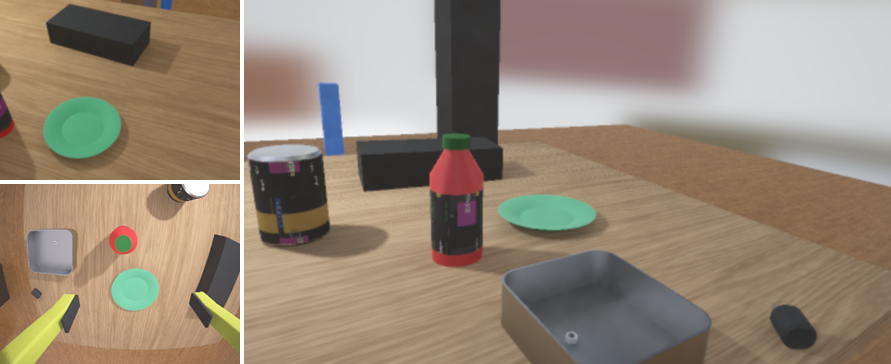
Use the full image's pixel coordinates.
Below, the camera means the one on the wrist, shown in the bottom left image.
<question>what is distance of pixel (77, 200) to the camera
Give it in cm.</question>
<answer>33.5</answer>
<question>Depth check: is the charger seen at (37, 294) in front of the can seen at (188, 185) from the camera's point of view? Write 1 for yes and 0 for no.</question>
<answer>0</answer>
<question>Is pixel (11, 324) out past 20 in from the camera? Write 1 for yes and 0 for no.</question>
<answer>1</answer>
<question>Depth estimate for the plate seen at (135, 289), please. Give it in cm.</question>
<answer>42.7</answer>
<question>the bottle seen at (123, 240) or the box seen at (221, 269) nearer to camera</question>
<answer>bottle</answer>
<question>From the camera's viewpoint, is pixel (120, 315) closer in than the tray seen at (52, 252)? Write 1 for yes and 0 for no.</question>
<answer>0</answer>
